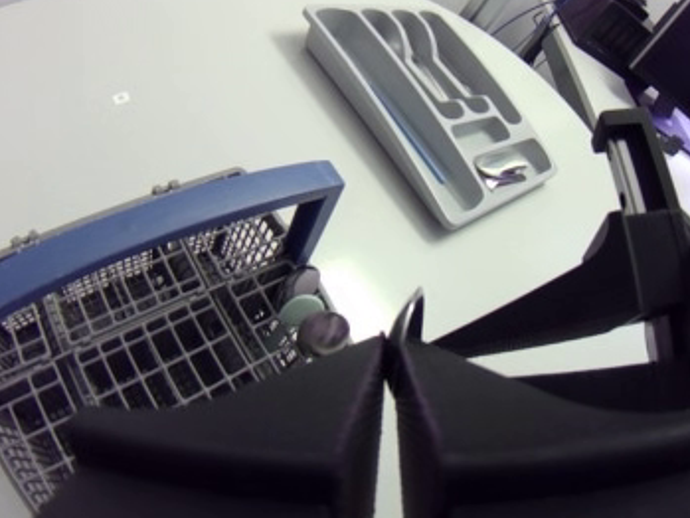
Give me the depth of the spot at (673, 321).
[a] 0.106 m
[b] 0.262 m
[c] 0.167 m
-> [a] 0.106 m
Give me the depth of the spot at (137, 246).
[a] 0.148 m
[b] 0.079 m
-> [a] 0.148 m
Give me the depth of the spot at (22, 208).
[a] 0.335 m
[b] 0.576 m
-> [a] 0.335 m
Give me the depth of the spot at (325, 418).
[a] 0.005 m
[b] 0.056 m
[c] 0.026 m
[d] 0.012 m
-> [b] 0.056 m
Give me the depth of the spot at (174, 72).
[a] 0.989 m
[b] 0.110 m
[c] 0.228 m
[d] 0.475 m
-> [d] 0.475 m
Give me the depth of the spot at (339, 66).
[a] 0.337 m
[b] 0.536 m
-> [b] 0.536 m
